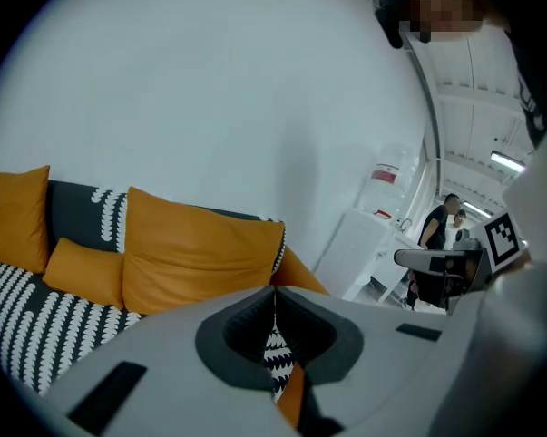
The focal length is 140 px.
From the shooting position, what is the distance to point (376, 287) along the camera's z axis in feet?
4.859

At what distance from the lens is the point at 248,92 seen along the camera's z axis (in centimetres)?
37.5

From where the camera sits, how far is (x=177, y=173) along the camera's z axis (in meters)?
0.403

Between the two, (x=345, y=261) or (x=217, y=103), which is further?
(x=345, y=261)

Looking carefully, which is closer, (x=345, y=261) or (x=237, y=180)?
(x=237, y=180)

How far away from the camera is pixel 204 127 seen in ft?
1.238

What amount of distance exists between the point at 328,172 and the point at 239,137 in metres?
0.473

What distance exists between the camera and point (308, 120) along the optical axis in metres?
0.509

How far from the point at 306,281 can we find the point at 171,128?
0.717m

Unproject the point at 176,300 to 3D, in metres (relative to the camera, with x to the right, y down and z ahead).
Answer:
(-0.273, 0.233, 0.302)

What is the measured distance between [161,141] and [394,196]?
43.29 inches

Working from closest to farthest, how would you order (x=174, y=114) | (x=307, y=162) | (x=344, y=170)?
(x=174, y=114) → (x=307, y=162) → (x=344, y=170)

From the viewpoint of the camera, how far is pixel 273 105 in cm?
43.1

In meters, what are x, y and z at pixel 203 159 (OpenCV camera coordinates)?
(-0.242, -0.207, 0.422)

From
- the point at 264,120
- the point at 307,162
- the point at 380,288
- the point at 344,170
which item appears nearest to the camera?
the point at 264,120

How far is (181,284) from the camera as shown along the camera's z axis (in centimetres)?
31.7

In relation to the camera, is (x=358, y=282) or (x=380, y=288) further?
(x=380, y=288)

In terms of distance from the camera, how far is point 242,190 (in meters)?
0.534

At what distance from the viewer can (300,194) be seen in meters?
0.658

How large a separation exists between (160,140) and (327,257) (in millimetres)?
1069

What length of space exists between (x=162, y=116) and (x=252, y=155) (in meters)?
0.343

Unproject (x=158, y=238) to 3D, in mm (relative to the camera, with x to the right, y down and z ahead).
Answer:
(-301, 54, 293)

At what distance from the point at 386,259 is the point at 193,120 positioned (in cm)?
199.7
